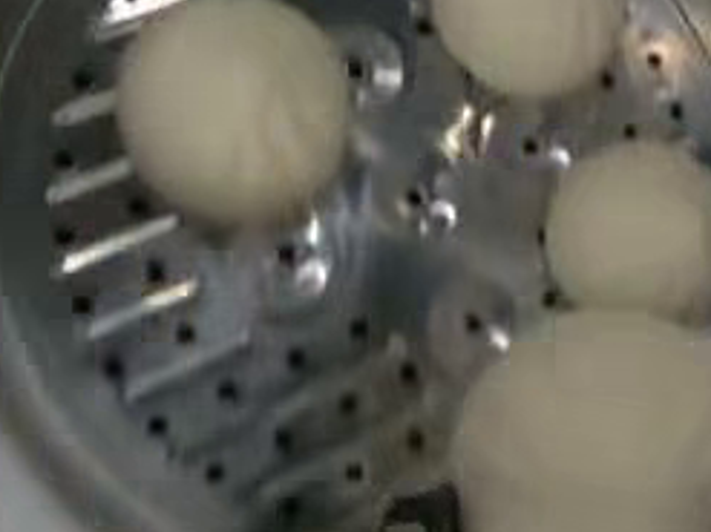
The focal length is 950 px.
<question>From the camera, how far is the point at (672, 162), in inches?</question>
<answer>Estimated at 13.2 in.</answer>
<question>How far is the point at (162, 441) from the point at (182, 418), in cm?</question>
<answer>It comes to 1.0 cm.</answer>
